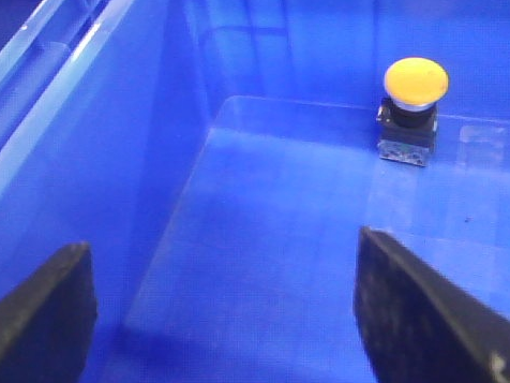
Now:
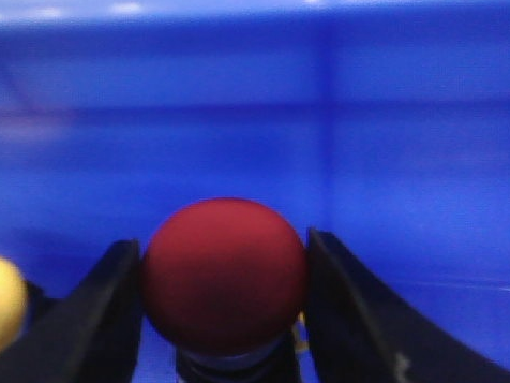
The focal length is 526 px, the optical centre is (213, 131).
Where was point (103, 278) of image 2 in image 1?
on the gripper
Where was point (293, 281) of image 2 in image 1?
moved
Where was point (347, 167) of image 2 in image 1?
out of view
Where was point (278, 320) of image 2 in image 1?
moved
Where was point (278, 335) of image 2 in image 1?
moved
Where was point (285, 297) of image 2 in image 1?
moved
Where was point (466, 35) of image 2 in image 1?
out of view
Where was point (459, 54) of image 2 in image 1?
out of view
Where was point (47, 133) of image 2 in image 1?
out of view
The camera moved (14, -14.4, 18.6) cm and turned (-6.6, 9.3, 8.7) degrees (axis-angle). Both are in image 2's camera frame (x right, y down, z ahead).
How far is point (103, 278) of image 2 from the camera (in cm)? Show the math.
In image 1: it moves with the camera, so can't triangulate
Depth ≈ 9.4 cm
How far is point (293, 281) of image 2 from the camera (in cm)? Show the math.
In image 1: it moved, so can't triangulate
Depth ≈ 11.2 cm
